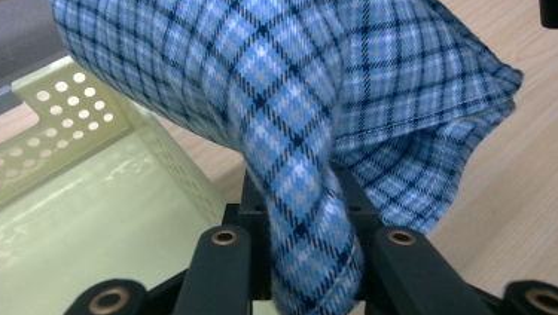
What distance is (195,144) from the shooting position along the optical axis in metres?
0.30

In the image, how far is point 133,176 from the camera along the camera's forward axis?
0.28 meters

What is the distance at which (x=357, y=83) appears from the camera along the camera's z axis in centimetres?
8.6

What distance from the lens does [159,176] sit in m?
0.28

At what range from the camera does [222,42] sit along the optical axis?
6.8 centimetres

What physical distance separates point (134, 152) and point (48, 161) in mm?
72

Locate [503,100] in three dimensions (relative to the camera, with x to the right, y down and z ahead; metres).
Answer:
(0.077, -0.020, 0.113)

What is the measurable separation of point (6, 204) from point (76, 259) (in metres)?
0.09

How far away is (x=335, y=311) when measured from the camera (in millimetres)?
68

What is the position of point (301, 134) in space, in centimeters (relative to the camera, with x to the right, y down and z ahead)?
(0.4, -0.5, 6.7)

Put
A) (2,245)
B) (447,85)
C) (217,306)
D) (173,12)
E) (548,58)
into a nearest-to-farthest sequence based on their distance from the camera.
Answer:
(217,306), (173,12), (447,85), (2,245), (548,58)

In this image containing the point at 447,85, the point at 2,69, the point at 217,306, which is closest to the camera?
the point at 217,306

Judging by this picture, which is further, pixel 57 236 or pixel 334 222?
pixel 57 236

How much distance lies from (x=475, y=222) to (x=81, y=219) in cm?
31.1

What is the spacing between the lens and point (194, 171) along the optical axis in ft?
0.64

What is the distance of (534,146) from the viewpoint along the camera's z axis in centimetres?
28.1

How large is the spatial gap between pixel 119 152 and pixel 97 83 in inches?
2.51

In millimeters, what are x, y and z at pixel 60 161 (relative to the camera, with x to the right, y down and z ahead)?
(-197, 3, 282)

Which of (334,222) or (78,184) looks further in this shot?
(78,184)

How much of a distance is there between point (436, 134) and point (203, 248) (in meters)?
0.08

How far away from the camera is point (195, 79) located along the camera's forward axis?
7.6 centimetres
